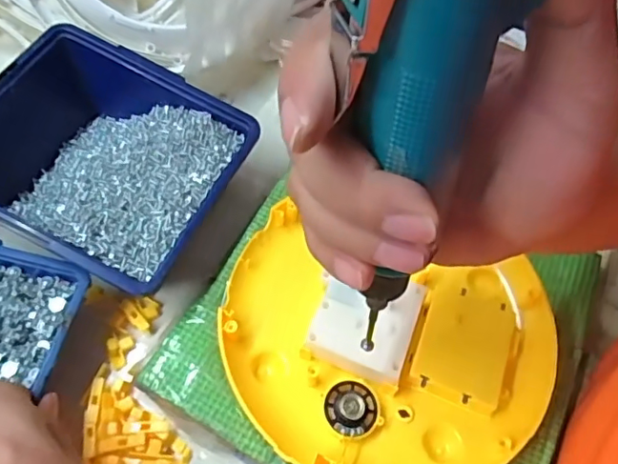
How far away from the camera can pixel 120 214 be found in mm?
341

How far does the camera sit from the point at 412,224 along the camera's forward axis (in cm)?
16.2

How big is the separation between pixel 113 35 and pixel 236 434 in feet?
0.973

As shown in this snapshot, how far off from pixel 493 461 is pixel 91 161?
29.8 cm

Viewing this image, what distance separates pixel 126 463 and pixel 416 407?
0.161 metres

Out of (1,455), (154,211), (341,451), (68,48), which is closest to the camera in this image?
(1,455)

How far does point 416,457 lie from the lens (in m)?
0.306

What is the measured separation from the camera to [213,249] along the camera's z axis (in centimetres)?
37.7

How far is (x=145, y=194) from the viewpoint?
34.6cm

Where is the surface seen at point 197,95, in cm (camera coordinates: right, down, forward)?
(-7.6, -9.4, 37.6)

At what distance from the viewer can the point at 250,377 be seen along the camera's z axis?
0.321 m

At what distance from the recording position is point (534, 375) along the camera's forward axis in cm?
31.9

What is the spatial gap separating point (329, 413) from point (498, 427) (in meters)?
0.090

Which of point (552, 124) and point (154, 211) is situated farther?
point (154, 211)

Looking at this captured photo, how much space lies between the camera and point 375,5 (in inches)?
4.93

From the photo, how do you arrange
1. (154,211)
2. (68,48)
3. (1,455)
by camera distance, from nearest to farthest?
(1,455) → (154,211) → (68,48)

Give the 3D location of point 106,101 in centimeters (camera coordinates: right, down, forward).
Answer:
(-15.3, -9.9, 41.5)

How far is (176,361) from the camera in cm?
33.1

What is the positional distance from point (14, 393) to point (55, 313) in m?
0.075

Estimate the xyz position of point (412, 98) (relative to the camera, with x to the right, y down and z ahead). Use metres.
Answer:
(0.027, -0.035, 0.144)

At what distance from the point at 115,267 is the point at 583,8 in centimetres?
27.0

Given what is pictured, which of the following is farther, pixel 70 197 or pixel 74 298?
pixel 70 197
